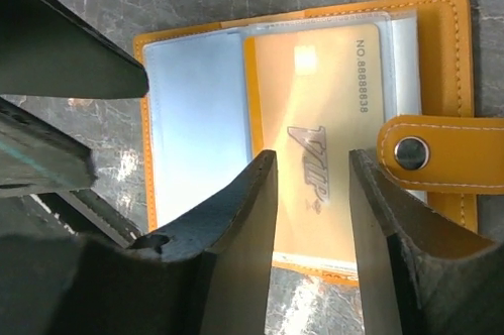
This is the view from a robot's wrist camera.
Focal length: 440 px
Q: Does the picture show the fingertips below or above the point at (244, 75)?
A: below
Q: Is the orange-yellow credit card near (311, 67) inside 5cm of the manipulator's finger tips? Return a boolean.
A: true
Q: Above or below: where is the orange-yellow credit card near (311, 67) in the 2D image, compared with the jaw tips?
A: above
